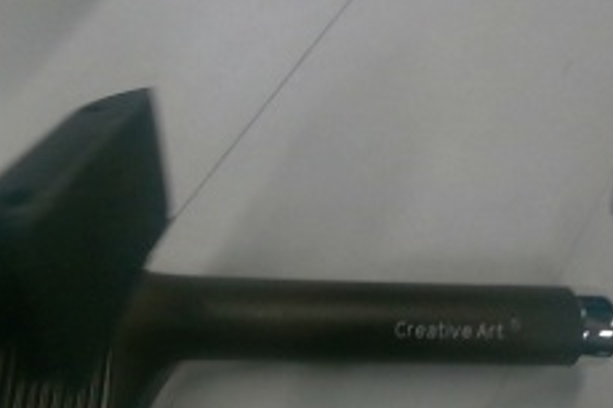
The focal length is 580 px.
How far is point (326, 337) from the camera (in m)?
0.129
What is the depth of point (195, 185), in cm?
14.9
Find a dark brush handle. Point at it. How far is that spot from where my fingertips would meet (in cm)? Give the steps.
Where the fingertips would meet: pixel (382, 151), depth ≈ 10.8 cm
Dark brush handle: pixel (201, 316), depth ≈ 12.8 cm
Forward = object depth - fingertip depth = 12.8 - 10.8 = 2.0 cm
Right of the fingertips ≈ -3.9 cm
Down from the fingertips ≈ 3.6 cm
Straight-line distance = √(forward² + right² + down²) = √(2.0² + (-3.9)² + 3.6²) = 5.7 cm
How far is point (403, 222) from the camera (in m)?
0.155
